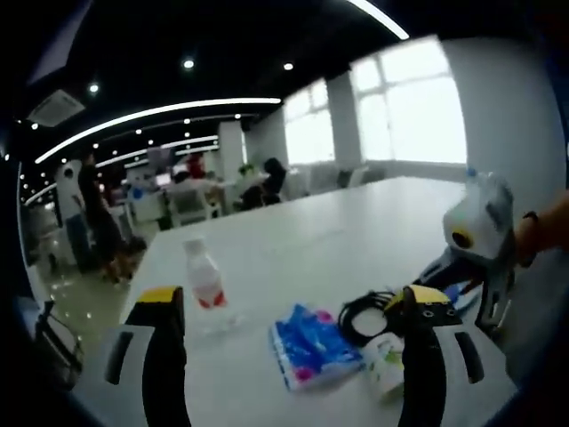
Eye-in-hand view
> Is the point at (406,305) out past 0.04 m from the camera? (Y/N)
Y
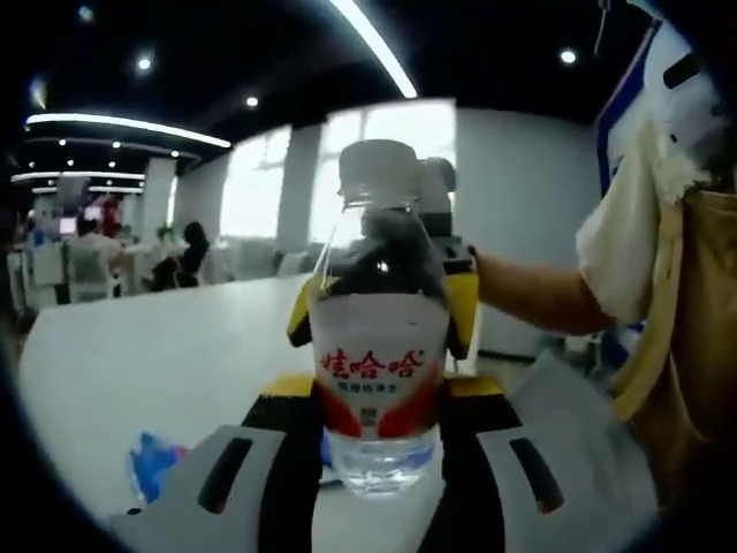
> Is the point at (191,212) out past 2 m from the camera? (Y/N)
Y
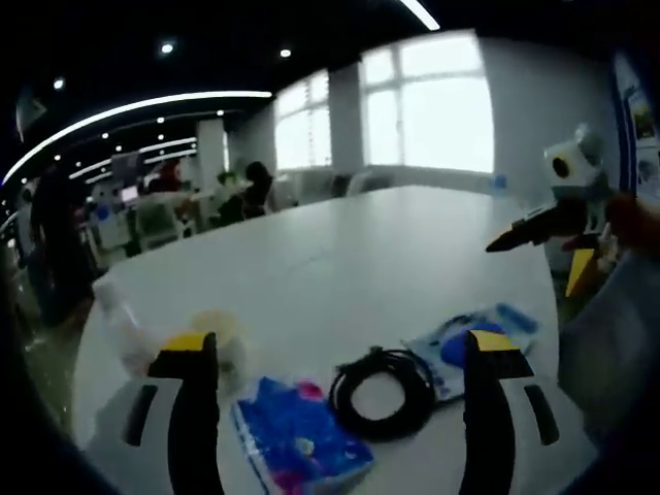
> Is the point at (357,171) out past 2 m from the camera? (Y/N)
Y
